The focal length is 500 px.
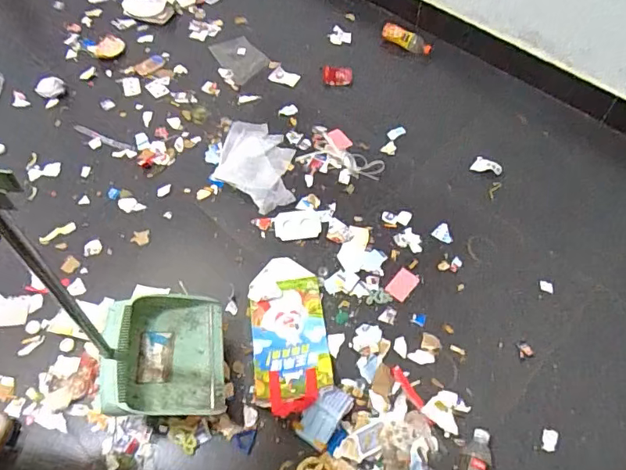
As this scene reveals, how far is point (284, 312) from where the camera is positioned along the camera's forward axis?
4.289 ft

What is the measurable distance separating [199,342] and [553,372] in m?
0.857

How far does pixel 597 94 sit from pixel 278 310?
1.264 m

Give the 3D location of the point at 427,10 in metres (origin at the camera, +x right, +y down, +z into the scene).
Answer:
(0.441, -0.871, 1.893)

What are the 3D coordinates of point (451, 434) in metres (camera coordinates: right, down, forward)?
(0.308, 0.443, 1.140)

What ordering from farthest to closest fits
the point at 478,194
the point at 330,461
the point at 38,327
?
the point at 478,194 → the point at 38,327 → the point at 330,461

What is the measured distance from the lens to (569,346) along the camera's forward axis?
1.283m

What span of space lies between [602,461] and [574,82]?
115.9cm

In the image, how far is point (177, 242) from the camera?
144.2cm

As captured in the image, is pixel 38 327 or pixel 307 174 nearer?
pixel 38 327

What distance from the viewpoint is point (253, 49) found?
75.81 inches

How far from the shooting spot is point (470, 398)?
1.186 m

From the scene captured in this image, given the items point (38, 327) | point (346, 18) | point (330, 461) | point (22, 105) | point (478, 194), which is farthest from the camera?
point (346, 18)

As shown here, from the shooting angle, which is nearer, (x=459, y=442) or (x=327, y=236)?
(x=459, y=442)

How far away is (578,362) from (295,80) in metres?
1.278

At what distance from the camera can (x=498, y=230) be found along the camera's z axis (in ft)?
4.780

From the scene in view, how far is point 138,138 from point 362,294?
3.020ft

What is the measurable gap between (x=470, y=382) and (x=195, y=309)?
0.674 metres

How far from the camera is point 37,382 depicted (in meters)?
1.220

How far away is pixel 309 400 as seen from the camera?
115.6 centimetres

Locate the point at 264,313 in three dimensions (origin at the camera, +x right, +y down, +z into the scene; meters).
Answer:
(-0.126, 0.202, 1.303)

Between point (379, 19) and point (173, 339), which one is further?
point (379, 19)

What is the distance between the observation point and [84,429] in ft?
3.802
